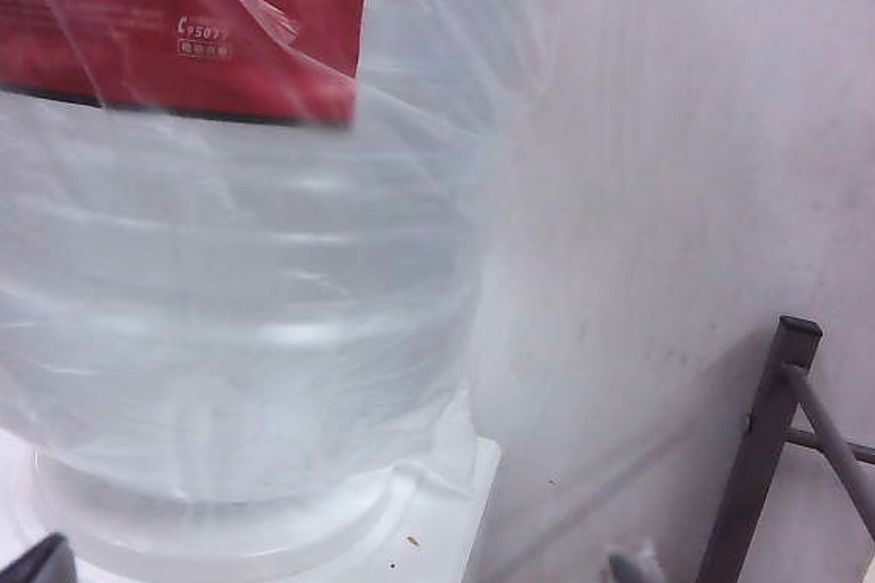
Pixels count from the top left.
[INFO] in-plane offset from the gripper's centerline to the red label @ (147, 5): Left: 69 mm; up: 39 mm
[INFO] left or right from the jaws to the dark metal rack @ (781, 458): Right
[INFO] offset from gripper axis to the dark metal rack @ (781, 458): Right: 241 mm; down: 244 mm
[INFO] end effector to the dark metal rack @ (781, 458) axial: 252 mm
